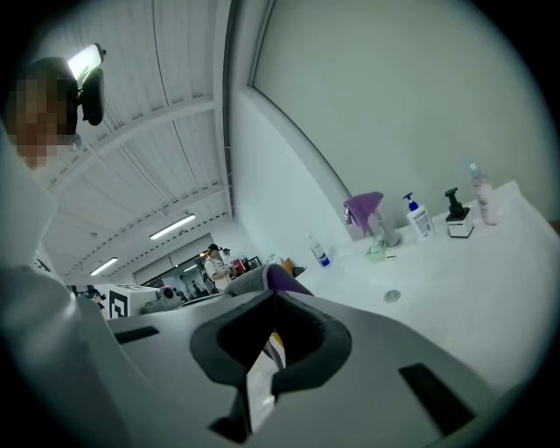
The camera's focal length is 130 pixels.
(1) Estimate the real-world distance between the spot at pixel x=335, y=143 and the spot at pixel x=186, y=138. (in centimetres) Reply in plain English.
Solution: roughly 188 centimetres
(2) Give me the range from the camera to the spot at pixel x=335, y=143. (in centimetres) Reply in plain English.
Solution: Depth: 69 centimetres.
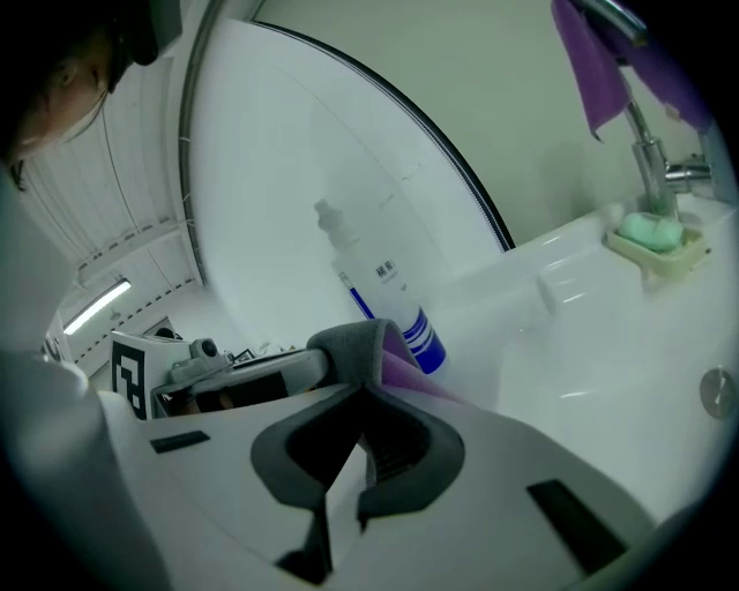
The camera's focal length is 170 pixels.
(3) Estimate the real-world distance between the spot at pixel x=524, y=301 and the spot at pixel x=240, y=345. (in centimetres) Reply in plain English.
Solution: roughly 364 centimetres
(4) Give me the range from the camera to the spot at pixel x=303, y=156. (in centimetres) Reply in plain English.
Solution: Depth: 35 centimetres.
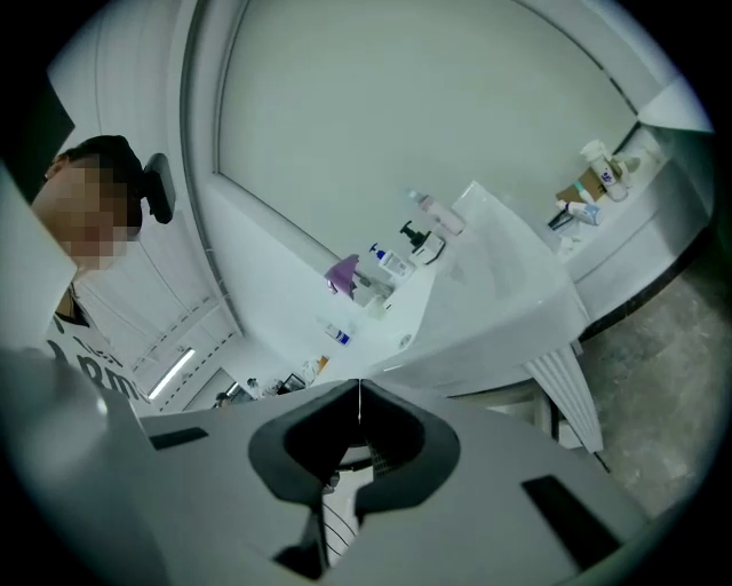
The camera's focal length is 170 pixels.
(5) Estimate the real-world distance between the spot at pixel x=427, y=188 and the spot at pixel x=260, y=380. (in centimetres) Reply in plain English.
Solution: roughly 451 centimetres
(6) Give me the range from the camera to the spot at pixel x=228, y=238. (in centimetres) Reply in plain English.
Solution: Depth: 128 centimetres.
